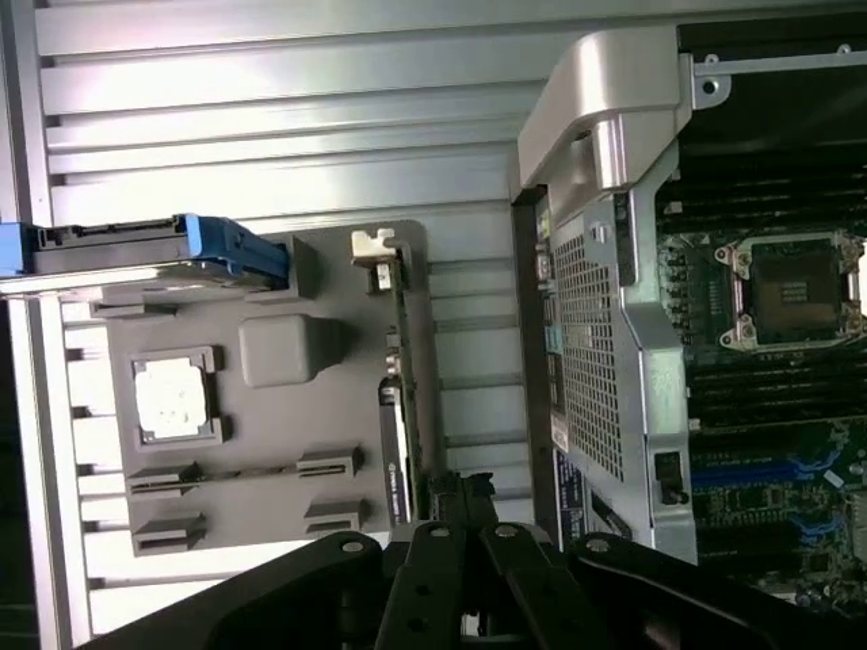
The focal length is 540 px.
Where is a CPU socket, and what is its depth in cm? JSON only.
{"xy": [795, 301], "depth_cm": 34.7}
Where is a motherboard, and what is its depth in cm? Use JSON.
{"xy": [760, 233], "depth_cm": 34.6}
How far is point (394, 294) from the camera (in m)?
0.28
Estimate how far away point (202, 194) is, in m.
0.36
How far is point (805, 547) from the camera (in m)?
0.35
